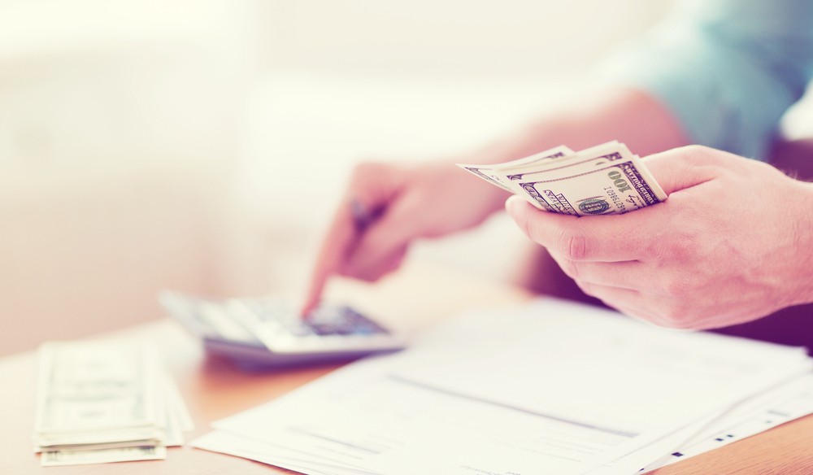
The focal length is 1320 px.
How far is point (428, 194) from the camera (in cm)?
97.8
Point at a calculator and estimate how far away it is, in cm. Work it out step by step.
Location: (278, 330)
Edge pixels: (161, 303), (402, 345)
Apparent size = √((402 − 161)² + (345 − 303)²) = 245 px
True size ≈ 17.0 cm
Depth = focal length × true size / apparent size = 1320 × 17.0 / 245 = 91.6 cm
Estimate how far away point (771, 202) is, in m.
0.721
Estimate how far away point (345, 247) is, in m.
1.001
